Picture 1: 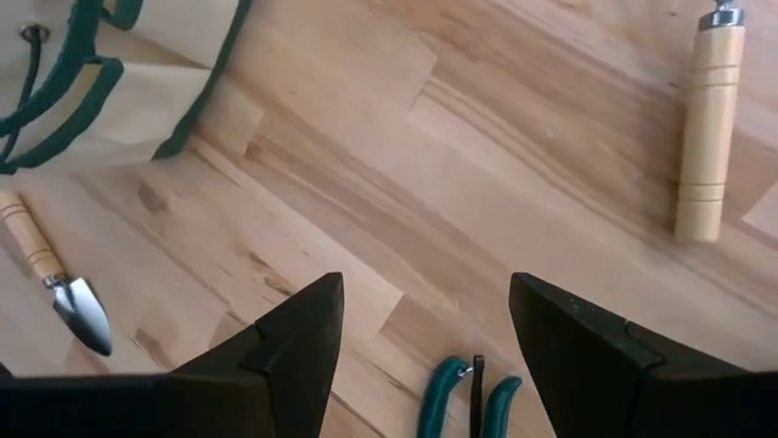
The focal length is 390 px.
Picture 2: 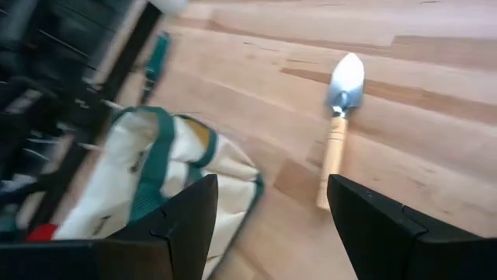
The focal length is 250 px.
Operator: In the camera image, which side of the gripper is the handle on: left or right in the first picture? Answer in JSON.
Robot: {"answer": "right"}
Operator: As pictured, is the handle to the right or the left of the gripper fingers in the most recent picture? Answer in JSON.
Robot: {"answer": "right"}
